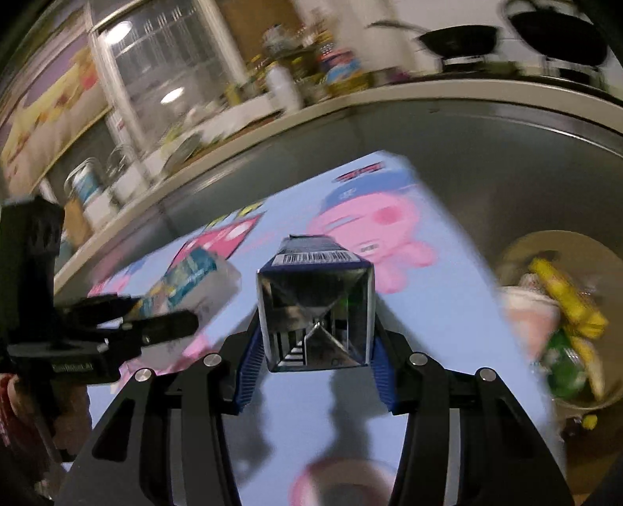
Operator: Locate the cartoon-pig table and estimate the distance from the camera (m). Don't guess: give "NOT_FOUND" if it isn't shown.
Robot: x=450, y=312, 0.148 m
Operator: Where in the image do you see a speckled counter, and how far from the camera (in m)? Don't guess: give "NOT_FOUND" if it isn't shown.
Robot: NOT_FOUND
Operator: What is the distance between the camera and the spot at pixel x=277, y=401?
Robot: 0.155 m
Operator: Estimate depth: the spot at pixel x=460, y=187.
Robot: 0.530 m
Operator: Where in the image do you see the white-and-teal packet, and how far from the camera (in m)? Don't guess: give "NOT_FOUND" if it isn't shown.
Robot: x=194, y=281, 0.152 m
